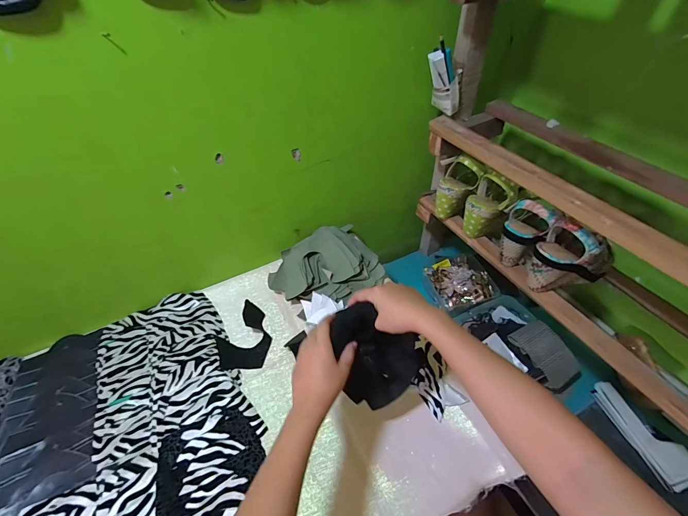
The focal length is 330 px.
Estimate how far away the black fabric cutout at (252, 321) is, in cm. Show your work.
Endpoints: (245, 299), (245, 369)
Real span ≈ 14.5 cm
Span in the image = 369 - 299 = 70 px
Distance from the camera = focal length · real span / span in the image = 330 · 14.5 / 70 = 68.4 cm
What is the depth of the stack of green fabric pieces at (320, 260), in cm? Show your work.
Endpoints: (268, 275), (388, 275)
Real span ≈ 28.0 cm
Span in the image = 388 - 268 = 120 px
Distance from the camera = focal length · real span / span in the image = 330 · 28.0 / 120 = 77.0 cm
